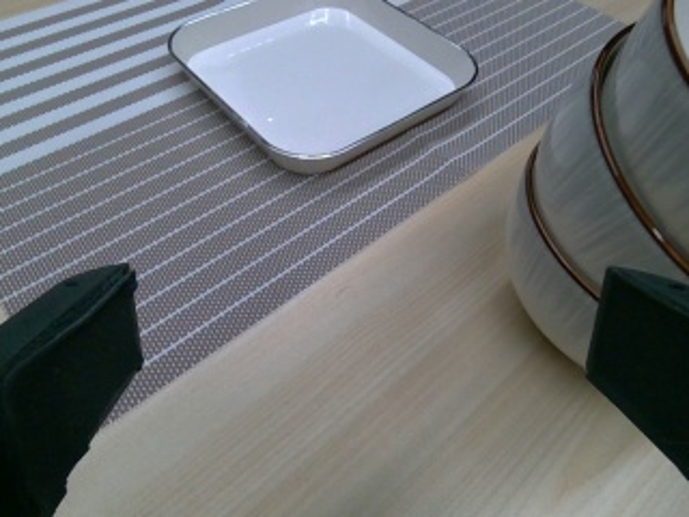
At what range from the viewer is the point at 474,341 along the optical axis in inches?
8.00

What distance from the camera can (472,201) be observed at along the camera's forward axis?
25.0cm

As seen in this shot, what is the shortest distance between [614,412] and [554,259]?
8.3cm

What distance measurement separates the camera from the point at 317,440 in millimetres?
174

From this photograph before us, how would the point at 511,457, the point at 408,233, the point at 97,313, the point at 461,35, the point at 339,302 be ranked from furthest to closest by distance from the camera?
1. the point at 461,35
2. the point at 408,233
3. the point at 339,302
4. the point at 511,457
5. the point at 97,313

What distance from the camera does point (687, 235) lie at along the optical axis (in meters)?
0.115

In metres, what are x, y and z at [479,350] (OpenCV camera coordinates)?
(0.057, 0.039, 0.201)

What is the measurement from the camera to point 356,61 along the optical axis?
31.0 centimetres

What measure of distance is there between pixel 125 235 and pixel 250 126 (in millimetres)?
85

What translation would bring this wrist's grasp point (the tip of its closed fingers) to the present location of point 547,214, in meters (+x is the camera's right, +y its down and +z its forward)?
(0.062, -0.022, 0.040)

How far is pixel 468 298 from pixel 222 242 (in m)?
0.117

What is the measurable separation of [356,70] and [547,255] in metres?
0.202

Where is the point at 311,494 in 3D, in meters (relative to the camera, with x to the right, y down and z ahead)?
(-0.012, 0.083, 0.164)

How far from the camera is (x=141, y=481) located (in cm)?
16.1

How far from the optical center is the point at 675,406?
2.91 inches

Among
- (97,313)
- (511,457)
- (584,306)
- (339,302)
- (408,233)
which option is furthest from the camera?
(408,233)

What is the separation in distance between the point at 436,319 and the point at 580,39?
27.2cm

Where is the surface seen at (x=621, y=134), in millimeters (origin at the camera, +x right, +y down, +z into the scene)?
(72, -32, 126)

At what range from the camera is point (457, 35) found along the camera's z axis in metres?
0.342

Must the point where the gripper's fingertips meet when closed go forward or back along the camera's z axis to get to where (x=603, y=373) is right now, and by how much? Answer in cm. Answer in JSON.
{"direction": "back", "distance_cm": 2.6}

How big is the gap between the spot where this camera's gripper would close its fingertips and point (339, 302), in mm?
95

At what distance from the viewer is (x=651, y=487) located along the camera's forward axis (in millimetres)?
176

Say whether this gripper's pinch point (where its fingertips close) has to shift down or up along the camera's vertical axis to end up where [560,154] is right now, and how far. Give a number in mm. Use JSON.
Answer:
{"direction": "up", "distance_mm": 40}

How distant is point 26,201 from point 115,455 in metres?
0.139

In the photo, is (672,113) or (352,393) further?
(352,393)

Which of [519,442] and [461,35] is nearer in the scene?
[519,442]

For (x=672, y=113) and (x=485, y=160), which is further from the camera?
(x=485, y=160)
